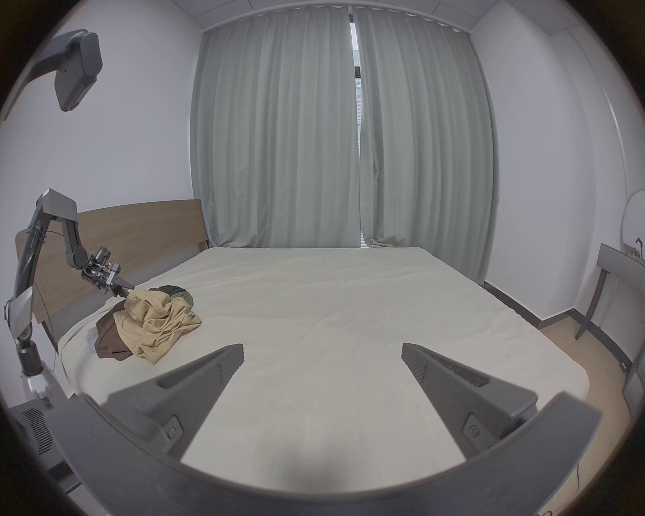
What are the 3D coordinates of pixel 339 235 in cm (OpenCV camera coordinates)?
(14.7, -19.4, 145.6)

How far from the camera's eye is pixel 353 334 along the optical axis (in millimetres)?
479

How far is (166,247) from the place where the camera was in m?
1.013

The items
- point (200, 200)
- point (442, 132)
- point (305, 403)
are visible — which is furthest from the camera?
point (200, 200)

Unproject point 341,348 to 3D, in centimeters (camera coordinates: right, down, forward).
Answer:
(5.1, 23.9, 42.7)

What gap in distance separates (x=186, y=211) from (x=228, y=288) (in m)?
0.990

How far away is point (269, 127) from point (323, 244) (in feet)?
3.598

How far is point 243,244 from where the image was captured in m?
1.491

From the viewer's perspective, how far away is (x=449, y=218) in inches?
49.85

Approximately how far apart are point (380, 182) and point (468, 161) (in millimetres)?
834

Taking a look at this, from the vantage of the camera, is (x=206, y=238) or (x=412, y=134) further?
(x=206, y=238)

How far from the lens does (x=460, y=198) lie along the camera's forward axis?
1.201 metres

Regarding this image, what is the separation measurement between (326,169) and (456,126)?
120.2cm

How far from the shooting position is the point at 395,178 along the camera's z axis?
48.29 inches

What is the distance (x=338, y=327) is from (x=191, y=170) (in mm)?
1793

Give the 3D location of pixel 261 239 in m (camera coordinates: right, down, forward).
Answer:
(-0.540, -0.173, 1.502)

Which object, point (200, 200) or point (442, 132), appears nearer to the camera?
point (442, 132)

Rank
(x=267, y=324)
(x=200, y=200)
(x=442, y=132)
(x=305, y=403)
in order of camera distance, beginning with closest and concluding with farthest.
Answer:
(x=305, y=403) → (x=267, y=324) → (x=442, y=132) → (x=200, y=200)

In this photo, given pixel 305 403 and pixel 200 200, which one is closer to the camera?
pixel 305 403

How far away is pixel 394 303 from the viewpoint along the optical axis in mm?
619

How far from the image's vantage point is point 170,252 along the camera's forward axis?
1057mm

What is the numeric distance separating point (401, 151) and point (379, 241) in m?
0.756

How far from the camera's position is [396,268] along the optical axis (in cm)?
97.2
